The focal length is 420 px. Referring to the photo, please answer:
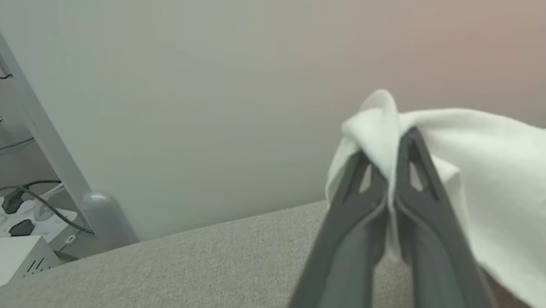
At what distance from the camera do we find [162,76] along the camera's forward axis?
511mm

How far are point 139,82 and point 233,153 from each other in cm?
14.1

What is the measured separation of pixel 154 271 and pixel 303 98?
0.263m

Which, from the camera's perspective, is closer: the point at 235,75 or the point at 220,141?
the point at 235,75

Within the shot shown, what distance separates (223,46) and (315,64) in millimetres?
105

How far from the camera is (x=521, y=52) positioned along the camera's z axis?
0.468 meters

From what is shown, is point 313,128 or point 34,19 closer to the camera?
point 34,19

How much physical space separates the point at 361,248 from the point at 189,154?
20.56 inches

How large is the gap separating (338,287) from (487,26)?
1.589 ft

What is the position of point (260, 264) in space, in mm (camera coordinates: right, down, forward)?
(-8, 78, 321)

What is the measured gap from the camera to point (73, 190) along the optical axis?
0.627m

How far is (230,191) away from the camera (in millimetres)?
618

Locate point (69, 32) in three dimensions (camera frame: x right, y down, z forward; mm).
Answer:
(-210, -129, 483)

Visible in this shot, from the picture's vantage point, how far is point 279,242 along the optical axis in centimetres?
33.4

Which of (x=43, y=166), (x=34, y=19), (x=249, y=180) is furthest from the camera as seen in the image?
(x=43, y=166)

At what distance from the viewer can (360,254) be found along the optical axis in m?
0.072

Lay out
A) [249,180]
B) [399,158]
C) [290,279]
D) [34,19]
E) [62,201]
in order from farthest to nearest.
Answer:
[62,201] > [249,180] > [34,19] > [290,279] > [399,158]

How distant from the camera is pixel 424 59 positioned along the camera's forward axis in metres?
0.479

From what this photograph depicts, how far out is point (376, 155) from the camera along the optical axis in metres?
0.089

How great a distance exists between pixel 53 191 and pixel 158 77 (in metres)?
0.663

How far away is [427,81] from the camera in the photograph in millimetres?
498

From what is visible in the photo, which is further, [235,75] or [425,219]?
[235,75]

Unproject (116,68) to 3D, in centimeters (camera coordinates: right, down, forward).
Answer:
(-17.1, -9.7, 50.8)
